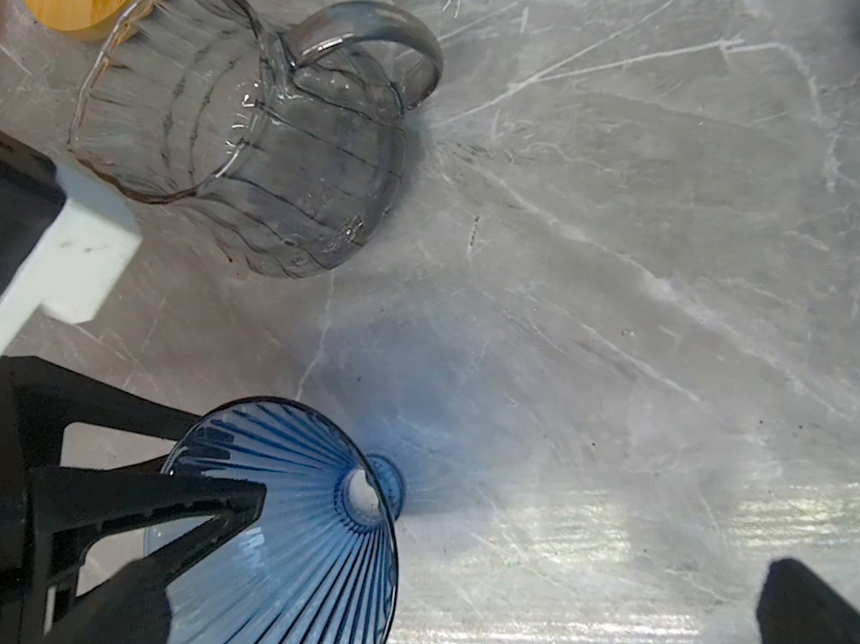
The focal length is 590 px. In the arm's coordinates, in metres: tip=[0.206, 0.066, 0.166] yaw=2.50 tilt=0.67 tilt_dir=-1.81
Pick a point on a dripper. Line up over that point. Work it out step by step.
Dripper: pixel (290, 591)
Spot straight below the gripper: (579, 437)
Offset right in the image ≈ -0.104 m
Offset up in the image ≈ -0.049 m
Image right, in the arm's axes = (cos(yaw), sin(yaw)) = (cos(2.50), sin(2.50)) = (-0.801, 0.598)
Image up, in the arm's axes = (-sin(yaw), cos(yaw)) = (-0.598, -0.801)
Move = offset right * image right + offset up * image up = -0.104 * (-0.801, 0.598) + (-0.049) * (-0.598, -0.801) = (0.113, -0.023) m
Target = tip + move = (0.206, 0.066) + (0.113, -0.023) = (0.319, 0.043) m
Distance to move = sqrt(0.113^2 + (-0.023)^2) = 0.115 m
Lined up before moving (within 0.02 m)? 0.115 >= 0.02, so no
